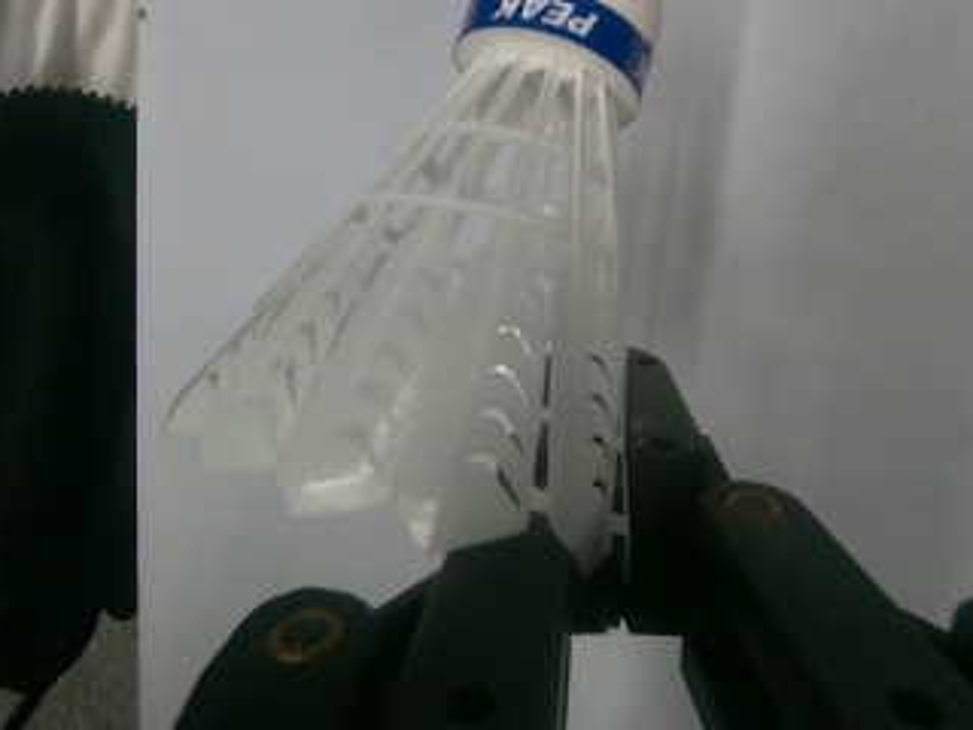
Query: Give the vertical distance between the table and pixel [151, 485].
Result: about 0.0 cm
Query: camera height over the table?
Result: about 15.7 cm
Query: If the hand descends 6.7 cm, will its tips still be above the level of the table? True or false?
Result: false
